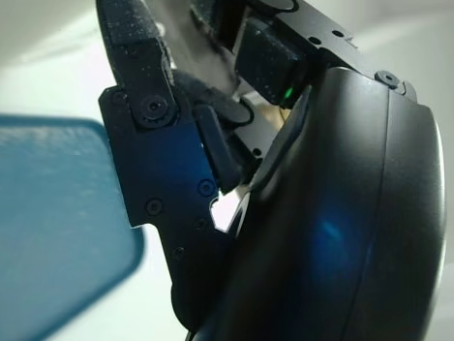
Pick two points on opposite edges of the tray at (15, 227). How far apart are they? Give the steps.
Physical size ≈ 16.8 cm
Opposite edges: (40, 118), (40, 339)
Size in the image = 339 - 118 = 221 px
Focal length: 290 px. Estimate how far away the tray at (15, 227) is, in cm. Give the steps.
Depth = focal length * physical size / size in the image = 290 * 16.8 / 221 = 22.0 cm
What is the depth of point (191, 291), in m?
0.069
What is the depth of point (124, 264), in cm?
28.5
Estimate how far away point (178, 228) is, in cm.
7.1
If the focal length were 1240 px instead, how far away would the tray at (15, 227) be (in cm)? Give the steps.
Depth = focal length * physical size / size in the image = 1240 * 16.8 / 221 = 94.3 cm
